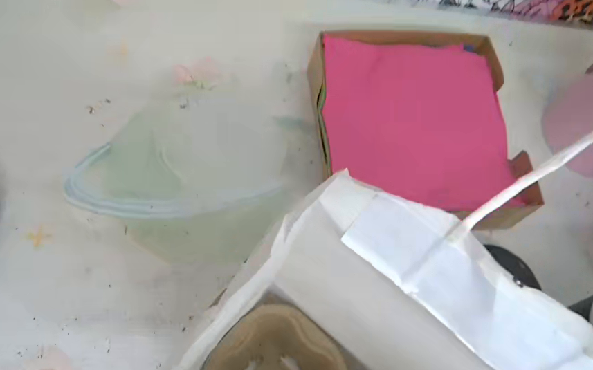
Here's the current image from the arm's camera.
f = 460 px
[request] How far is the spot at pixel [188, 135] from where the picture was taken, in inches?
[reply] approximately 19.7 inches
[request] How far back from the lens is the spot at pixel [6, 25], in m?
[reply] approximately 0.513 metres
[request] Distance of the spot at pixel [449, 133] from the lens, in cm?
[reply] approximately 52.3 centimetres
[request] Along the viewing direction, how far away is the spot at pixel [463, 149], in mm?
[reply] approximately 519 millimetres
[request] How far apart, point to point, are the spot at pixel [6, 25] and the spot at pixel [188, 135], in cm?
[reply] approximately 23.9 centimetres
